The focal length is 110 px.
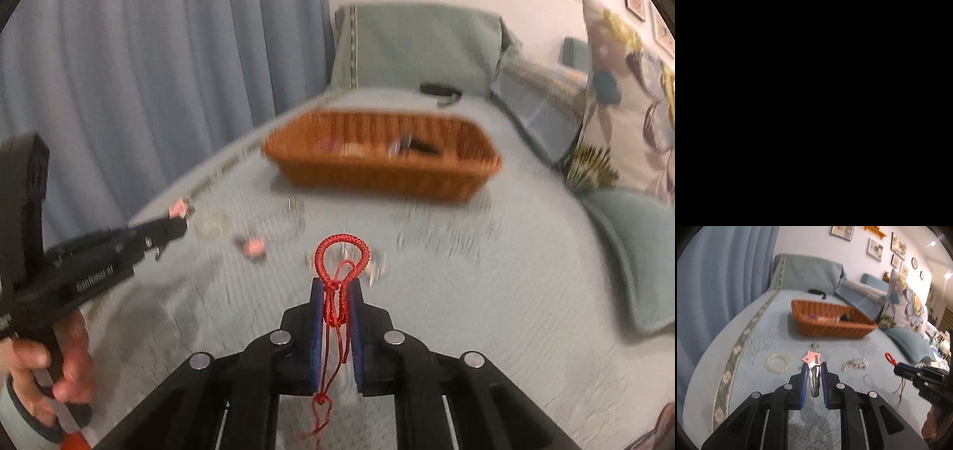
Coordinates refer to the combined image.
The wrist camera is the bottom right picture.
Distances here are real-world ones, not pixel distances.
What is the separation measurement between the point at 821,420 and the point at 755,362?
0.559ft

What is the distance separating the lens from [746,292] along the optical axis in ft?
1.813

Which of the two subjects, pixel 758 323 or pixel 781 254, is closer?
pixel 758 323

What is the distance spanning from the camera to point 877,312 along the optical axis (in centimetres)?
57.2

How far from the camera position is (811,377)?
0.365 ft

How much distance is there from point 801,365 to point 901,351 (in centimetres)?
48.5

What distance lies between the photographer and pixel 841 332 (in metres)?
0.314

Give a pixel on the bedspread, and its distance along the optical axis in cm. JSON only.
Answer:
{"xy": [745, 381], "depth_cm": 15.8}

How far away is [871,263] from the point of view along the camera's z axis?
113.0 centimetres

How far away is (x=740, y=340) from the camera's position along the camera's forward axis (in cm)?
24.4

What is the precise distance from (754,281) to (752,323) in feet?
1.807

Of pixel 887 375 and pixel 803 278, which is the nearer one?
pixel 887 375

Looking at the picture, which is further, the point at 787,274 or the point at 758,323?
the point at 787,274

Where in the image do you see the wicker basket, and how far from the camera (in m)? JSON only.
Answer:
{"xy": [832, 327], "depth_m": 0.281}

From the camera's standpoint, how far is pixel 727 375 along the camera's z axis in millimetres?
153

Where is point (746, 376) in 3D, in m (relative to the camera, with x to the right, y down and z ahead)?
(-0.133, 0.071, 0.165)

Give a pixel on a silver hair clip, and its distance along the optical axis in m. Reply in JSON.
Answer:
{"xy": [814, 381], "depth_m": 0.109}

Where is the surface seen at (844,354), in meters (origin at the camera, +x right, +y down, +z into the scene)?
(0.077, 0.038, 0.270)

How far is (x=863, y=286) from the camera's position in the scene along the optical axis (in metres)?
0.782

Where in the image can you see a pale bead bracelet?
(777, 365)

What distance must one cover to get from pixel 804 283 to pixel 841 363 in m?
1.060
